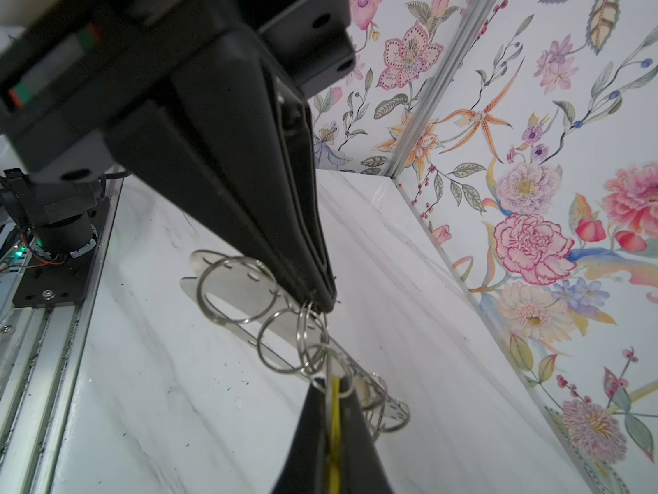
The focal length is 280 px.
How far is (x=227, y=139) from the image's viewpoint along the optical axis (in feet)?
0.23

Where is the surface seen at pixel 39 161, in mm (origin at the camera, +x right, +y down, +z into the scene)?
(-76, -21, 71)

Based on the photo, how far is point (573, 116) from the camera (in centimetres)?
50.6

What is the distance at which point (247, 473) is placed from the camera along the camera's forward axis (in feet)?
1.09

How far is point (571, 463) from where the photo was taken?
48.2 cm

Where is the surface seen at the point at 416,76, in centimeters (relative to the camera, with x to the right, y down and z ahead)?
(23.8, -43.5, 73.2)

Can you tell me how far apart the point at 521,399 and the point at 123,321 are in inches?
26.69

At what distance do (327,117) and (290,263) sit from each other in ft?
2.42

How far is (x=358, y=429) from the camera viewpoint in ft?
0.23

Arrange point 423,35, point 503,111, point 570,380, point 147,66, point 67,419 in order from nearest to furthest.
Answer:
1. point 147,66
2. point 67,419
3. point 570,380
4. point 503,111
5. point 423,35

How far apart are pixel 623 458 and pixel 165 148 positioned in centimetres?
74.9

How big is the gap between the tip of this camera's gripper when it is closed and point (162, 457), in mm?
333

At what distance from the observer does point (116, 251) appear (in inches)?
17.25

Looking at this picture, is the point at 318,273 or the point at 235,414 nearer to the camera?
the point at 318,273

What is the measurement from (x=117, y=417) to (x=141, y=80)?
39.3 centimetres

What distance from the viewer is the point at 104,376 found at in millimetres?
340

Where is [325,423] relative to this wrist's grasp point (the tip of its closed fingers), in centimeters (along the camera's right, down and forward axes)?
(0.0, -0.2, -2.1)

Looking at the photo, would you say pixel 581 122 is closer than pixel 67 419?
No

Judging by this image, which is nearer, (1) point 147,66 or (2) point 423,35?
(1) point 147,66

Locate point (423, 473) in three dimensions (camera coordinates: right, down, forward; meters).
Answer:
(0.130, 0.291, 0.395)

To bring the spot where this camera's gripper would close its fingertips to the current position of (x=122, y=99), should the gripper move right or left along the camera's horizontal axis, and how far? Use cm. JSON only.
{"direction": "left", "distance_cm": 4.8}

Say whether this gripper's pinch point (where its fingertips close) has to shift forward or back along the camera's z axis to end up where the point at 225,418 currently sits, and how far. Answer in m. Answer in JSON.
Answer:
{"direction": "forward", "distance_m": 0.259}

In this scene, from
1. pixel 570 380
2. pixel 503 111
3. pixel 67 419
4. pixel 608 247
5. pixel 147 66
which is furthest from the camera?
pixel 503 111

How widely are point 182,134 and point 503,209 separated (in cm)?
70.9

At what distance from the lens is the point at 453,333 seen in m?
0.57

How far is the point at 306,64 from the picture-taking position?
3.96 inches

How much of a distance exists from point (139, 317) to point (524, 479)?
2.019 ft
